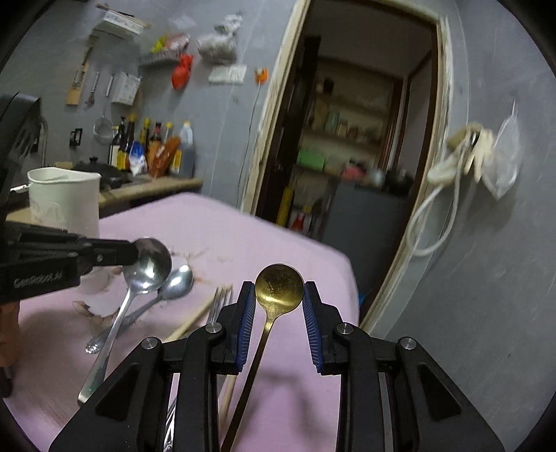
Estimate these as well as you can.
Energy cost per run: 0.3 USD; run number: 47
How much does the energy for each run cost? 0.3 USD
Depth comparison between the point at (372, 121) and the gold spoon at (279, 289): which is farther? the point at (372, 121)
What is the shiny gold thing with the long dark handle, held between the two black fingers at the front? a gold spoon
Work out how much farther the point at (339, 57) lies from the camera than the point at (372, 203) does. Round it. 42 cm
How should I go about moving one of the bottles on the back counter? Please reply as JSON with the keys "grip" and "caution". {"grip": "hold it firmly around the body and keep it upright", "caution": "lift it slowly so it doesn't knock over its neighbours"}
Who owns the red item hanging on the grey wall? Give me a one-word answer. Unknown
